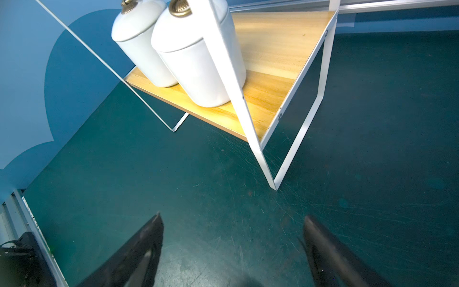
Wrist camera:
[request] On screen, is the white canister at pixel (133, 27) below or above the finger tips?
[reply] above
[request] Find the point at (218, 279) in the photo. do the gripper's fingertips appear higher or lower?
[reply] higher
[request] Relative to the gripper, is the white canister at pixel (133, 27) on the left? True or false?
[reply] true
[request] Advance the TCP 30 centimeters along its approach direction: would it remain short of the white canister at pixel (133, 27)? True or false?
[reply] false
